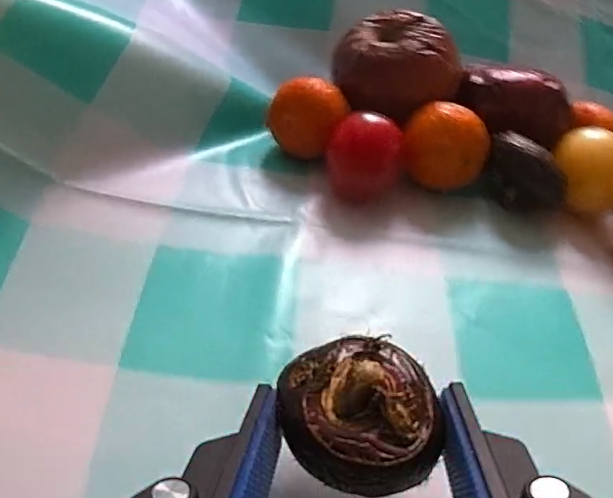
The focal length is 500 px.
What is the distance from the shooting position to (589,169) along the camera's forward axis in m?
0.209

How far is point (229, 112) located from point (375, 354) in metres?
0.169

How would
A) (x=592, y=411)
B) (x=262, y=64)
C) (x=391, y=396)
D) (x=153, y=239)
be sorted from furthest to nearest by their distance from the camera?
(x=262, y=64), (x=153, y=239), (x=592, y=411), (x=391, y=396)

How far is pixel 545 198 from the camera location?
214mm

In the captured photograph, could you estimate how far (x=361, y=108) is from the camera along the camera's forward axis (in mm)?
230

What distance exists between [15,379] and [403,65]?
8.12 inches

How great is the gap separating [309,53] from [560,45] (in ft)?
0.548

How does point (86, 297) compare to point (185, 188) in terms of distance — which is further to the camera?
point (185, 188)

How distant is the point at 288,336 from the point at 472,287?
0.077 m

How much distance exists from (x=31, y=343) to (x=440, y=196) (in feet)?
0.617

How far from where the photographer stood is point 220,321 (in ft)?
0.547

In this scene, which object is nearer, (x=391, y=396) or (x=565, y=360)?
(x=391, y=396)

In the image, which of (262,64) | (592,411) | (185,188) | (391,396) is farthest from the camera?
(262,64)

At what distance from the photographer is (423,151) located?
0.700 feet

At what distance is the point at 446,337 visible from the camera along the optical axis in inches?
6.67

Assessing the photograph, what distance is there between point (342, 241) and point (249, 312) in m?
0.052

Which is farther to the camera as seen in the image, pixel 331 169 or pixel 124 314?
pixel 331 169

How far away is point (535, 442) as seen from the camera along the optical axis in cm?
14.0

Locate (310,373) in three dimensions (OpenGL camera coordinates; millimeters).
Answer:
(1, -29, -114)

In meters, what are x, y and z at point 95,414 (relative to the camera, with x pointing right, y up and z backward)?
(-0.066, -0.049, -0.137)

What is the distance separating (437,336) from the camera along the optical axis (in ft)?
0.557

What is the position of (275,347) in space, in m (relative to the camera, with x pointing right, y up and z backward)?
(-0.010, -0.032, -0.161)

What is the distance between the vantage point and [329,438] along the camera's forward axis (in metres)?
0.102
